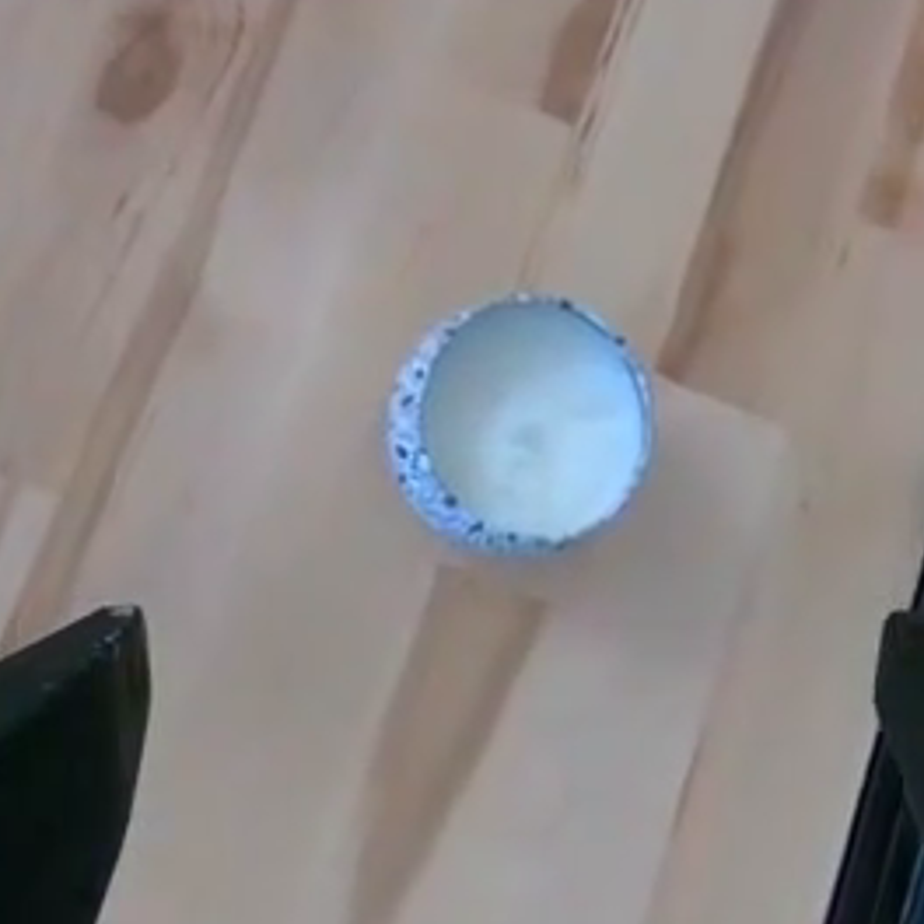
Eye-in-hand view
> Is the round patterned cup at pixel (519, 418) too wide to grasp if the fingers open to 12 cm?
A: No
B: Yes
A
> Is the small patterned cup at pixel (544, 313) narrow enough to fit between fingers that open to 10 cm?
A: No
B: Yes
B
